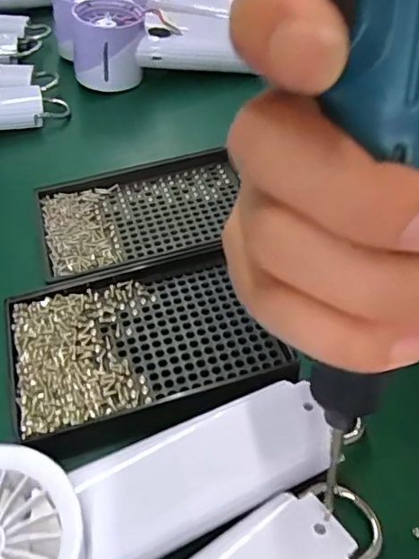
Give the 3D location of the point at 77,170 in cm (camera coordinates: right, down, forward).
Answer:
(-11.7, -9.7, 46.6)

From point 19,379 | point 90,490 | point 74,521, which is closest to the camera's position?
point 74,521

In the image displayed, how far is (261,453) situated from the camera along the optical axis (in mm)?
225

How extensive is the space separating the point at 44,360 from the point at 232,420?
0.336ft

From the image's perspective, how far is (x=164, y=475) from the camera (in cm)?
21.2

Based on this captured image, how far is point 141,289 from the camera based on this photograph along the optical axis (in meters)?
0.304

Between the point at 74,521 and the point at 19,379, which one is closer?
the point at 74,521

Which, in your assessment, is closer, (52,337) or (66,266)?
(52,337)

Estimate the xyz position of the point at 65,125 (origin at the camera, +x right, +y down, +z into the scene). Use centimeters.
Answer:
(-12.6, -13.4, 45.4)

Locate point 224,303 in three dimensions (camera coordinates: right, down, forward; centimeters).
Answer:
(0.8, 1.3, 29.6)

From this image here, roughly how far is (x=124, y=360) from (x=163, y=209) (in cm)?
11.9

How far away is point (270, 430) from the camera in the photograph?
0.231 m

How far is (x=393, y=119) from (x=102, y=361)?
19.8 cm

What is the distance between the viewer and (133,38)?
454mm

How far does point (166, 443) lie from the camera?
0.221 meters

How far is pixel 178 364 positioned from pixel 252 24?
0.631ft

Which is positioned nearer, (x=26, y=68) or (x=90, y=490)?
(x=90, y=490)

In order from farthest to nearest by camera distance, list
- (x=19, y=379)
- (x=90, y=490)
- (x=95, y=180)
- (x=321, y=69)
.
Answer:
(x=95, y=180), (x=19, y=379), (x=90, y=490), (x=321, y=69)

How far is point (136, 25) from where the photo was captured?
1.477 ft

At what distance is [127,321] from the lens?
29.0cm

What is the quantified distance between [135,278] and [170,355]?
56 mm

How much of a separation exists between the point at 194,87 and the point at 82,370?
1.023 ft

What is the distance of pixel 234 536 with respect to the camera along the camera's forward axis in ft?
0.675
